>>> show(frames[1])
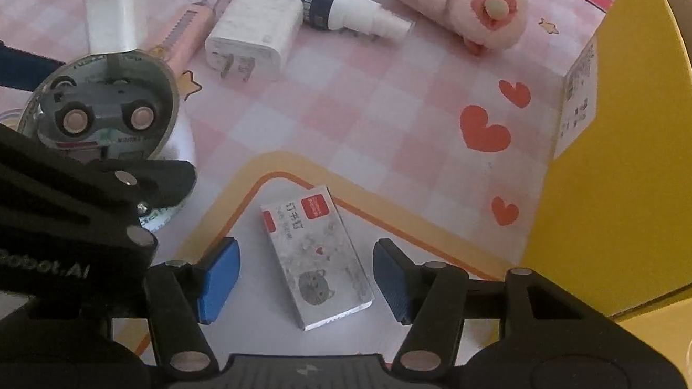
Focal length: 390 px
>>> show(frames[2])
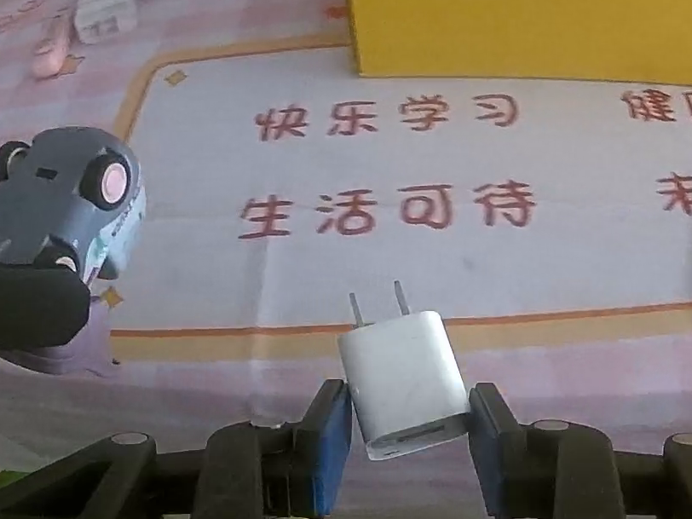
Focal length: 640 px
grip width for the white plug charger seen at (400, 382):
2.5 centimeters
